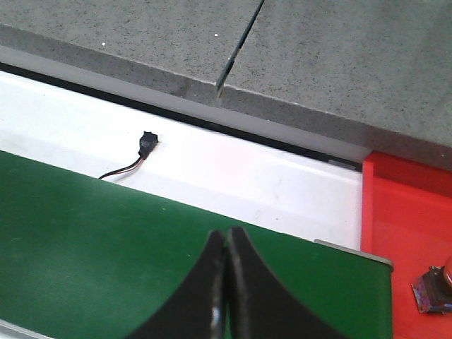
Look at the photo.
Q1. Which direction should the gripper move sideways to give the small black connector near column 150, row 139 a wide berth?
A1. right

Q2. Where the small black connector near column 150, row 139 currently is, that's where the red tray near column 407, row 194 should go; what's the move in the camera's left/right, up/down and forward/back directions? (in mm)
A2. 357 to the left, 77 up, 6 forward

